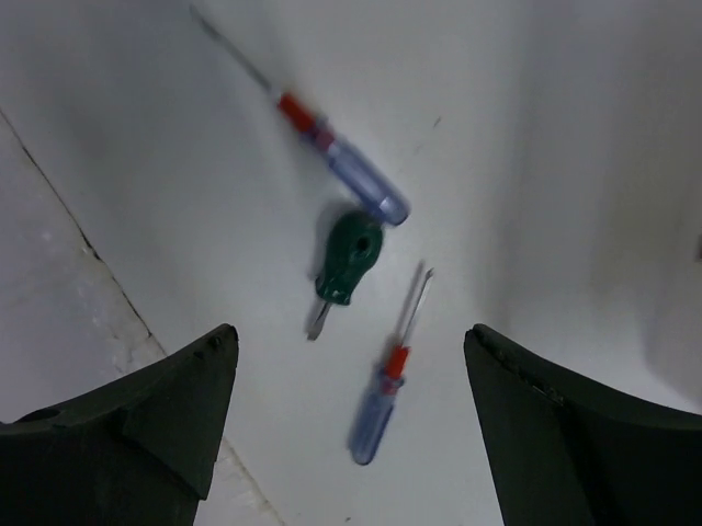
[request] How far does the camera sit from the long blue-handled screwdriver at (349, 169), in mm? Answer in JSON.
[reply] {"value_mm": 255}
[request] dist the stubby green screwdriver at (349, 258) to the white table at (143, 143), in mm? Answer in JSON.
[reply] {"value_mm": 134}
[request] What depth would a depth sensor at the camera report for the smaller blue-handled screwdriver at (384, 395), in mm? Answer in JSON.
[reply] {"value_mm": 312}
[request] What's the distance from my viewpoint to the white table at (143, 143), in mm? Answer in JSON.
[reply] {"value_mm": 239}
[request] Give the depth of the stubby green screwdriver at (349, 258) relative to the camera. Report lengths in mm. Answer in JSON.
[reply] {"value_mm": 263}
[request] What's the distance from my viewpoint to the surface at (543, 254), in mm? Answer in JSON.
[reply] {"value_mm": 310}
